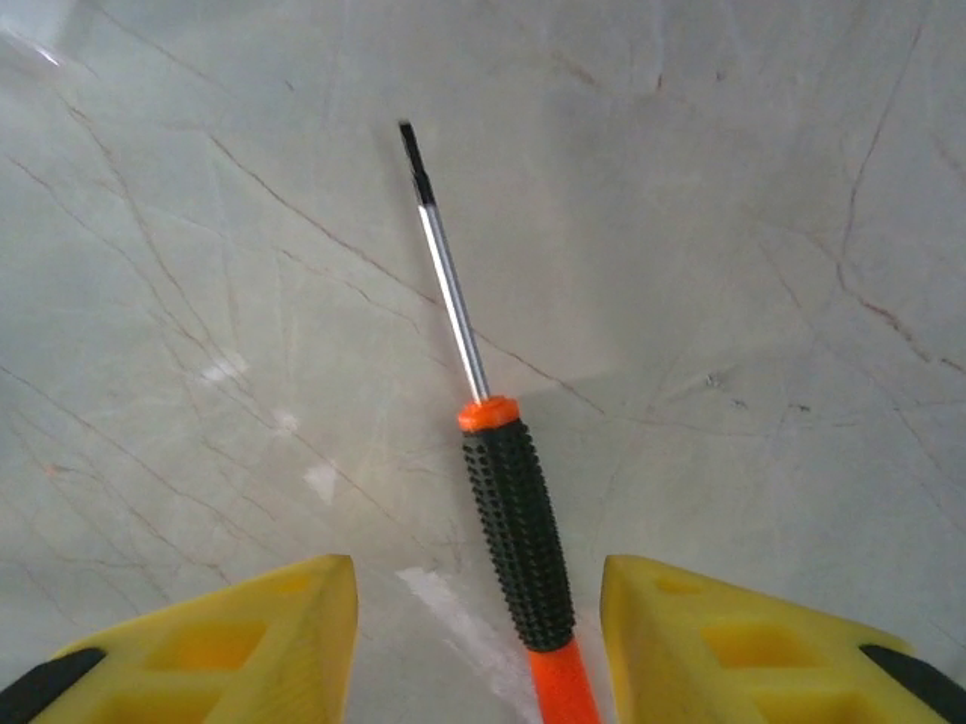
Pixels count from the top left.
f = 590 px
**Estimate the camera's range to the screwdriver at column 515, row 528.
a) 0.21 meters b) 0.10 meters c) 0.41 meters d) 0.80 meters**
b

